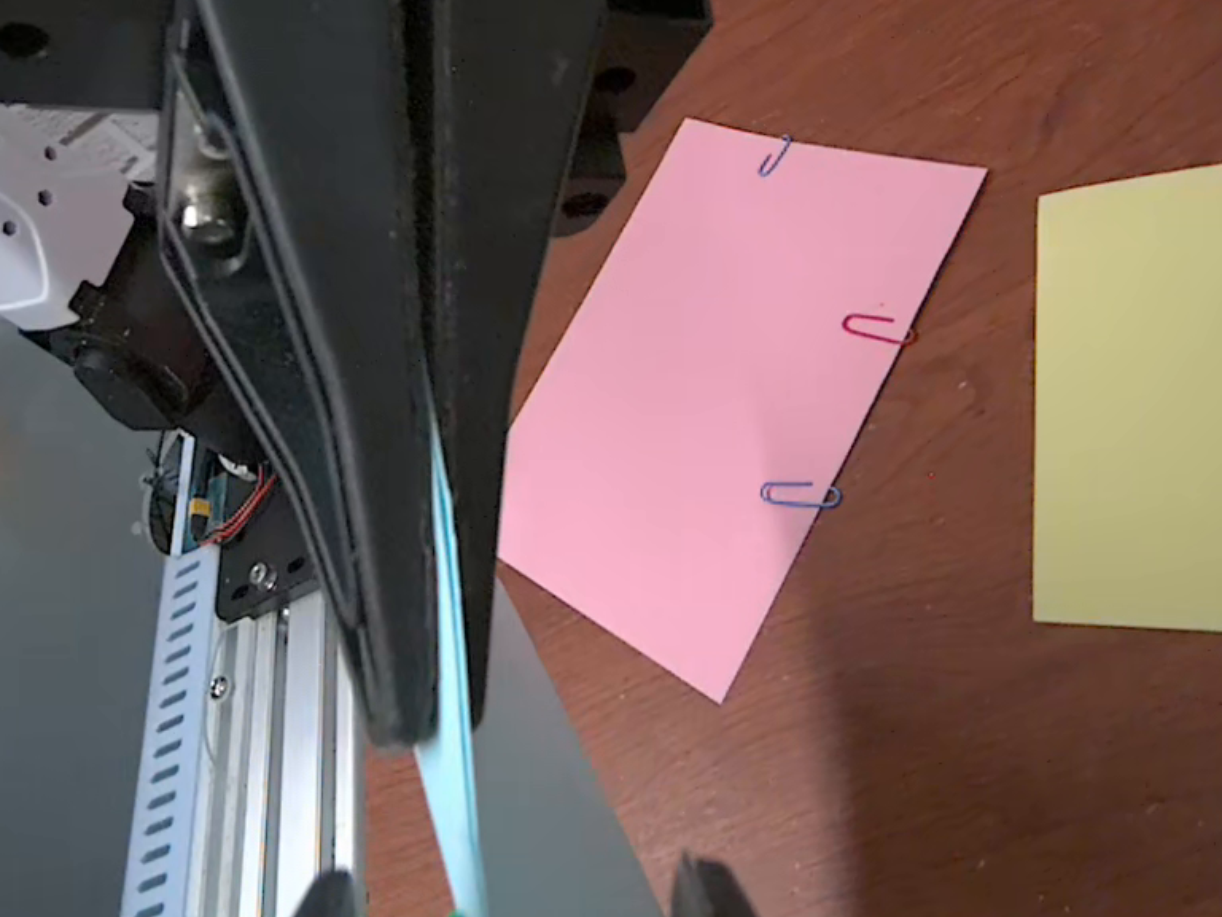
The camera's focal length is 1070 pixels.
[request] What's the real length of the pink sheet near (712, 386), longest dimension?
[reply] 20 cm
